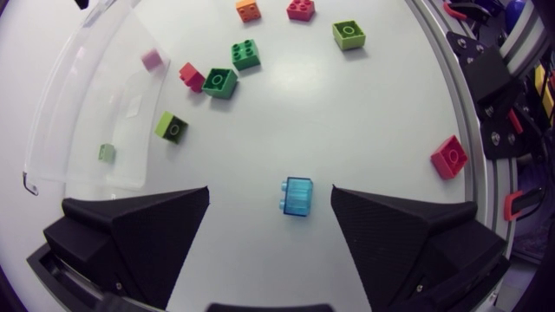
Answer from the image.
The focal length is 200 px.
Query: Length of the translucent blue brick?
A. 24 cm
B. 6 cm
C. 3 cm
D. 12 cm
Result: C.
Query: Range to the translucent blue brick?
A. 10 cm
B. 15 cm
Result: B.
